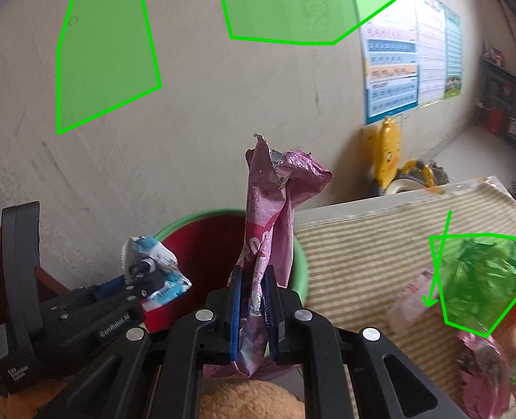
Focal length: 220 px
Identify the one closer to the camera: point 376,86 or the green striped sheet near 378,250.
the green striped sheet near 378,250
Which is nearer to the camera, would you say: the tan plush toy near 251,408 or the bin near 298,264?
the tan plush toy
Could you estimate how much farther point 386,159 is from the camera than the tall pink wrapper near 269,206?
50.0 cm
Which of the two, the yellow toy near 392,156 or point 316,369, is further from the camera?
the yellow toy near 392,156
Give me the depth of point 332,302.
23.3 cm
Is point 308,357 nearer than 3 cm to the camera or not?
no
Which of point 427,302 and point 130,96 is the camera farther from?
point 130,96
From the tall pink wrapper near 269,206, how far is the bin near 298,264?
14.7 cm
